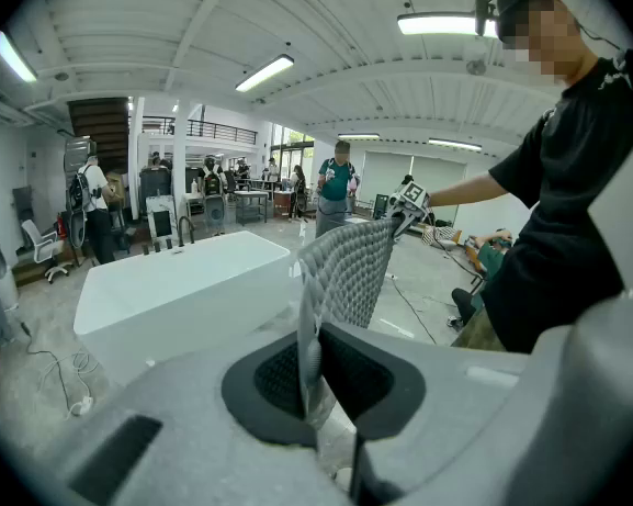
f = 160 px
Work out how far pixel x=279, y=212 is from the camera's viewpoint.
Answer: ~4.63m
What's the distance from my viewpoint to pixel x=358, y=113?
Answer: ~3.11m
what depth is pixel x=184, y=177 at
Answer: ~2.54m
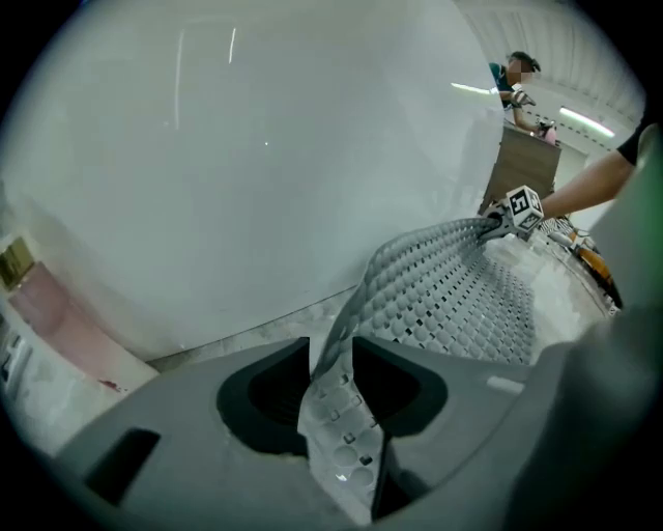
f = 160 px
Work out how far pixel x=462, y=185 is from the camera's viewpoint.
Answer: ~0.28m
What's the distance from my viewpoint to pixel x=307, y=306?
Answer: ~0.23m
what depth is pixel x=431, y=196 at
Answer: ~0.23m
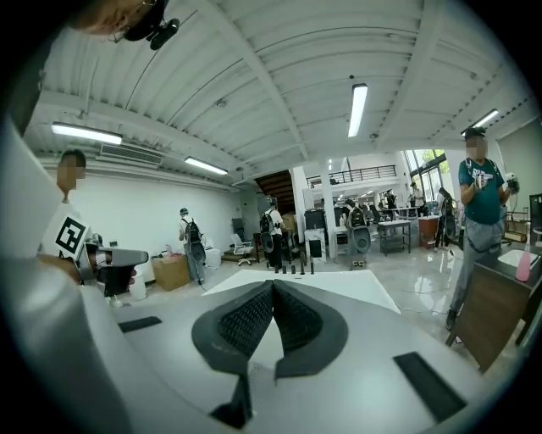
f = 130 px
Work out how far pixel x=211, y=114 is from the camera's viewpoint.
Answer: ~1.65m
What's the distance from my viewpoint to pixel x=384, y=251?
Answer: ~2.58m
what depth is pixel x=382, y=265 at
Answer: ~2.04m
